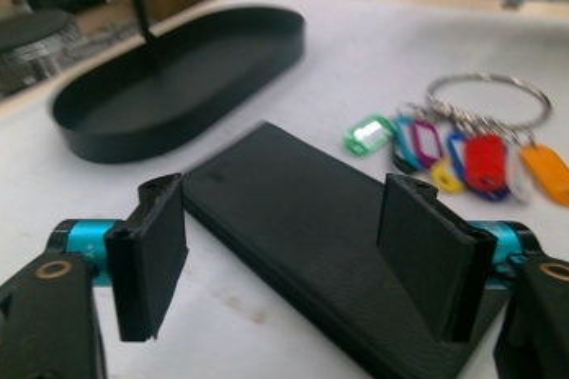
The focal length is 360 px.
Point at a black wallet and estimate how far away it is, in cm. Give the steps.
Pixel: (282, 200)
Endpoints: (227, 147), (466, 358)
Span in pixels = √((466 − 227)² + (358 − 147)²) = 319 px
True span ≈ 18.3 cm
Depth = focal length × true span / span in pixels = 360 × 18.3 / 319 = 20.7 cm
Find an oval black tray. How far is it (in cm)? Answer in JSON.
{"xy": [134, 108], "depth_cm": 34.8}
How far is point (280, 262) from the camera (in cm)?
18.9
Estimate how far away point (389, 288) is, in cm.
17.5
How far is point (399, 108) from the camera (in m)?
0.299
